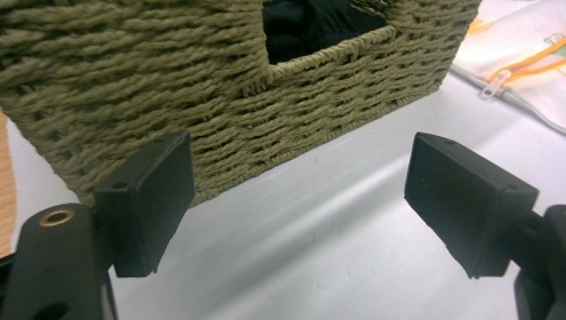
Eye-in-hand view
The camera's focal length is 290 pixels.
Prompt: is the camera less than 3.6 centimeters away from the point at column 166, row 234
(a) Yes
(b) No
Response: b

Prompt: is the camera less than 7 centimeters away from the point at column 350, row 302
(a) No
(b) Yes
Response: a

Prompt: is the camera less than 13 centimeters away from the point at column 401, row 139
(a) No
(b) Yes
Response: a

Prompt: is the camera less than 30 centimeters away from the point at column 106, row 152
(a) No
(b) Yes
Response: b

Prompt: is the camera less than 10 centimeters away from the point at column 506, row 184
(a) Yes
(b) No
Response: a

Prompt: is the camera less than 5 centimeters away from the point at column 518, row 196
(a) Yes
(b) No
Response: b

